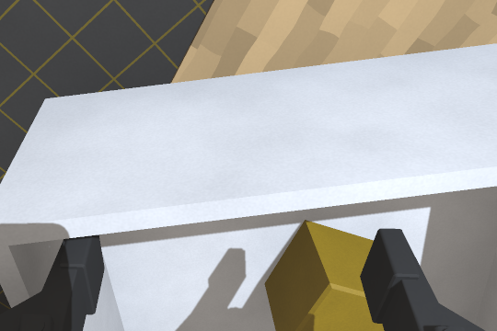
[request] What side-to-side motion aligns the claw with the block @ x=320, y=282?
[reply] 3.4cm right
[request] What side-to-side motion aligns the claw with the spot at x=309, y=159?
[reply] 1.8cm right
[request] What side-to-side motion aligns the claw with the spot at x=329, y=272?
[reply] 3.7cm right
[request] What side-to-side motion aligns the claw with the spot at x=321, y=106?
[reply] 2.6cm right
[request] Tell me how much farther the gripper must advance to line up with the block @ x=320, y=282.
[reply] roughly 2.2cm
